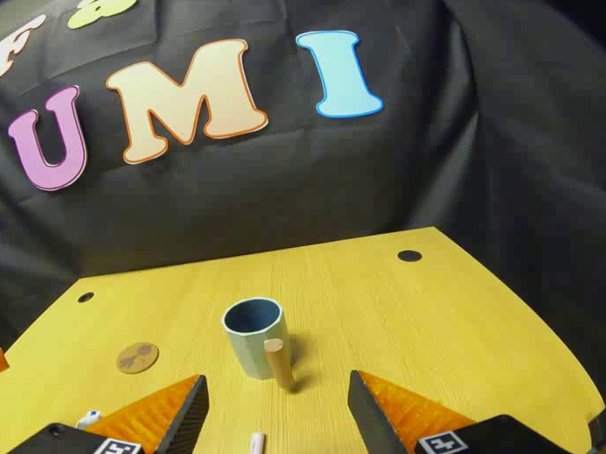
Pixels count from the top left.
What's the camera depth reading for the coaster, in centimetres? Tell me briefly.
Its depth is about 36.2 cm.
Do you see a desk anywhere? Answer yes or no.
yes
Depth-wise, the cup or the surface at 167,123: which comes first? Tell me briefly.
The closer one is the cup.
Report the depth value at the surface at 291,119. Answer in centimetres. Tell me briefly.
Close to 61.7 cm.
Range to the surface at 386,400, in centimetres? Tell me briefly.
Roughly 10.0 cm.
